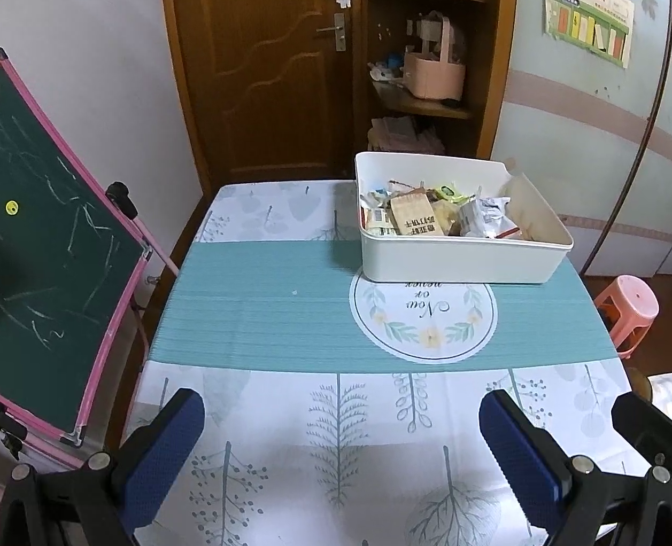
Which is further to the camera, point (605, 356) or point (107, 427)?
point (107, 427)

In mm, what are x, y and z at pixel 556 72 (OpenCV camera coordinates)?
(701, -665, 733)

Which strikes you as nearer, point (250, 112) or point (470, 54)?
point (470, 54)

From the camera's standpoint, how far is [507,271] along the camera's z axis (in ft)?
1.39

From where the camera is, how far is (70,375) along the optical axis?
1.434ft

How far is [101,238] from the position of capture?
1.934 feet

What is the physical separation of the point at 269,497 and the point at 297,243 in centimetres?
36.9

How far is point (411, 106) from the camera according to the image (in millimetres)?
965

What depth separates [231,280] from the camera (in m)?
0.47

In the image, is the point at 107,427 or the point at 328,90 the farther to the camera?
the point at 328,90

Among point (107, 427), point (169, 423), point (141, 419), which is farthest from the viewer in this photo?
point (107, 427)

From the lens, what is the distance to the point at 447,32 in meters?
0.81

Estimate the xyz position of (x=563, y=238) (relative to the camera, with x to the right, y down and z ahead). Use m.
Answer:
(0.341, -0.060, 0.408)

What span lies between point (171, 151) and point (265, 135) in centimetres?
48.9

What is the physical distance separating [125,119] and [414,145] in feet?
3.79

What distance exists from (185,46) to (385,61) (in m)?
0.96

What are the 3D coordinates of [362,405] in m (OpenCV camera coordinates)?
(0.028, 0.140, 0.329)

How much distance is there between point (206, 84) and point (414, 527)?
178.5 centimetres

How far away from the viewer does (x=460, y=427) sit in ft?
0.99

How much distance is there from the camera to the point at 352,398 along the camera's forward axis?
336 millimetres

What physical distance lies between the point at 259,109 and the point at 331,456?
1601 mm

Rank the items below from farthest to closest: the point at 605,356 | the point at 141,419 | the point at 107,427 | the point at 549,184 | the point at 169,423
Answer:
the point at 549,184 → the point at 107,427 → the point at 605,356 → the point at 141,419 → the point at 169,423

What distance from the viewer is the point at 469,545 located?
0.21 meters
